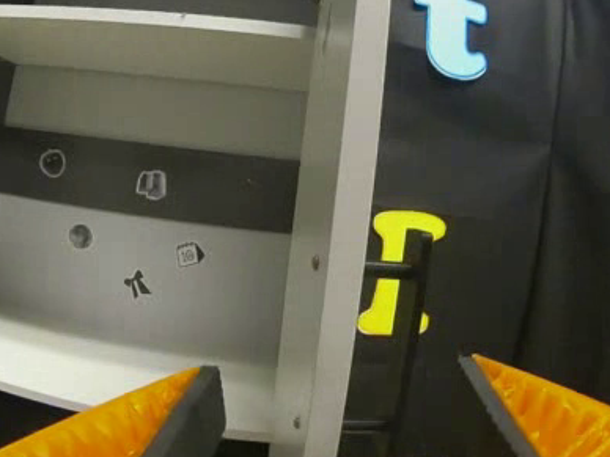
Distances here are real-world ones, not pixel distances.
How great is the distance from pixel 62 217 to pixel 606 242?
3.394 feet

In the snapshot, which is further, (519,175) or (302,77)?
(519,175)

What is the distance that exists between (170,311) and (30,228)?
269mm

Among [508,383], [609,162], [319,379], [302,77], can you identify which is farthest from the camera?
[609,162]

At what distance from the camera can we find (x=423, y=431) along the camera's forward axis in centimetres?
113.7

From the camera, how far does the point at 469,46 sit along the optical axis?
1.06m

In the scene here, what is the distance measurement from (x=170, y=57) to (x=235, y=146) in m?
0.20

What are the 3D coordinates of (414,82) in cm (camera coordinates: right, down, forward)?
(24.1, -35.9, 104.4)

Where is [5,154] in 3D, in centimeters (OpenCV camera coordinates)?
(-48.7, -11.3, 70.8)

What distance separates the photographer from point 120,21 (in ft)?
1.46

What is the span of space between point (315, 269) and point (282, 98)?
0.57 metres

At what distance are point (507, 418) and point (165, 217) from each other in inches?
27.23

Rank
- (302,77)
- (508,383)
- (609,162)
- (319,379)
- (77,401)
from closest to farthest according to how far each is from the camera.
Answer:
(508,383), (319,379), (77,401), (302,77), (609,162)

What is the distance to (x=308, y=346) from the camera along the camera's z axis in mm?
233

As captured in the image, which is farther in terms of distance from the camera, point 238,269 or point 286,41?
point 238,269

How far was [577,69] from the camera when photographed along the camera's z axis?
1.04 meters

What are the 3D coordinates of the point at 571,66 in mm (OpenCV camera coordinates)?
(663, -430, 1061)

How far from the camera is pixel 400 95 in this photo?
1.04 metres

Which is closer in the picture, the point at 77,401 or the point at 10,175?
the point at 77,401

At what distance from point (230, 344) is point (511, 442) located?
2.347 feet

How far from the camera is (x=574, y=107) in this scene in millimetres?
1051

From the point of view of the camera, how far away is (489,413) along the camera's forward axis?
11.5 centimetres

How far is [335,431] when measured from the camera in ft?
0.69
